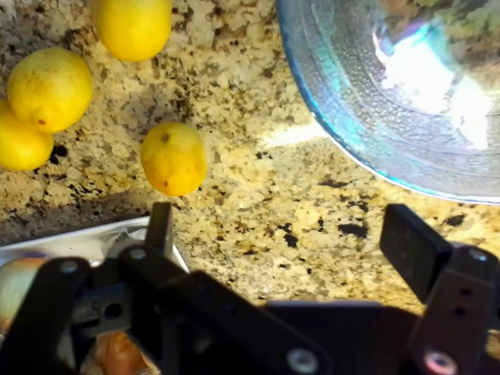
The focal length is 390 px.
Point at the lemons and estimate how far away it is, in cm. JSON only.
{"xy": [174, 158], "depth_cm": 31.8}
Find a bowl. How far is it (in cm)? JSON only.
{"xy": [341, 100], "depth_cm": 24.1}
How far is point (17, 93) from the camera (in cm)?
29.1
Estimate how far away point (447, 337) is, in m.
0.075
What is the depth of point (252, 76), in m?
0.321
